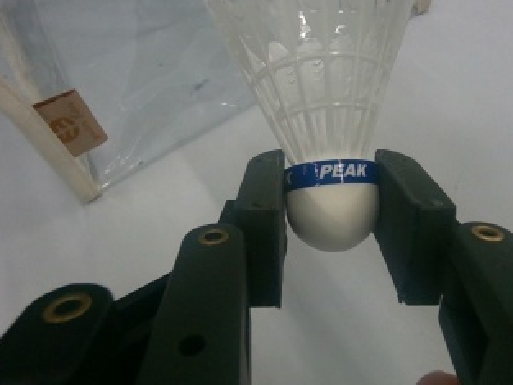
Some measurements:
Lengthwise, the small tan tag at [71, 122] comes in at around 0.030 m.
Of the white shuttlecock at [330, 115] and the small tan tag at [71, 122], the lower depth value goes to the white shuttlecock.
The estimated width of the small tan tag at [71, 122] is 0.017 m.
